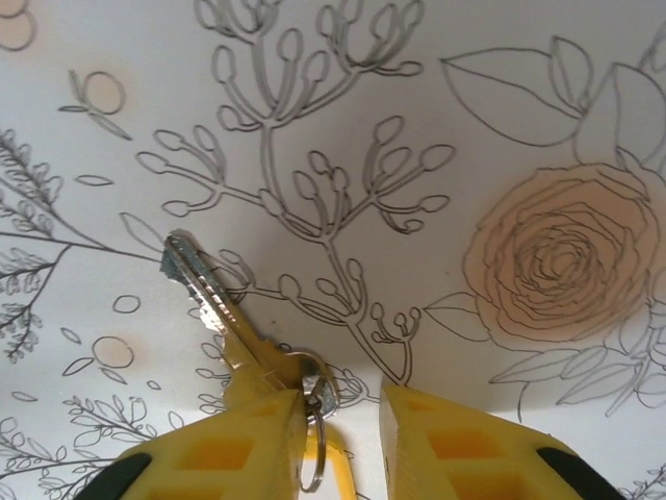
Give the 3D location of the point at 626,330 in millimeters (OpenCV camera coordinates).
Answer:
(61, 17, 85)

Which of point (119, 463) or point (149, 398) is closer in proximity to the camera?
point (119, 463)

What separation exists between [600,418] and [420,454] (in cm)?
5.9

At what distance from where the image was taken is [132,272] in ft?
0.269

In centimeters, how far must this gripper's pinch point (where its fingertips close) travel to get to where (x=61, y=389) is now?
6.6

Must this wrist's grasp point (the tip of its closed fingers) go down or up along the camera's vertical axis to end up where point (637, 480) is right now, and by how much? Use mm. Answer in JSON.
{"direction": "down", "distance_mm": 23}

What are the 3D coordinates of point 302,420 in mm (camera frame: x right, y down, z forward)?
(-8, 39, 92)

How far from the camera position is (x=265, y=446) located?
66 millimetres

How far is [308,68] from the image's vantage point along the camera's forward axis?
0.066 m

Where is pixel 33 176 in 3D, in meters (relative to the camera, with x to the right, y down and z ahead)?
(-0.056, -0.014, 0.075)

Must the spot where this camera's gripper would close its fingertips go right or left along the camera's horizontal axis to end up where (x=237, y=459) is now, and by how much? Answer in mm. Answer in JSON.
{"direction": "left", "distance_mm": 19}

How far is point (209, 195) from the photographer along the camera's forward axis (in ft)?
0.247

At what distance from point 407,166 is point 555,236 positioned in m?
0.032

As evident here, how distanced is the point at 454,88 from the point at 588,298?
2.00 inches

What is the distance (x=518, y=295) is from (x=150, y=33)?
82mm

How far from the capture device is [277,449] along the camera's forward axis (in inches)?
2.57

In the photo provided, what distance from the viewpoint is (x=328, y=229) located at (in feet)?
0.254

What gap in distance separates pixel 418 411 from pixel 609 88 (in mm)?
65

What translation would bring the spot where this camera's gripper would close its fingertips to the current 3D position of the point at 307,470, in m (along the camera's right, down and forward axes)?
(-0.008, 0.021, 0.010)

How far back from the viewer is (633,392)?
0.091m

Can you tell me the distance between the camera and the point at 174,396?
9.5 cm

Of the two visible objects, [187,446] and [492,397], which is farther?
[492,397]

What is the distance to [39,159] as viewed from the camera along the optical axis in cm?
7.3

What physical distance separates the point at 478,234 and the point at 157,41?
2.56 inches
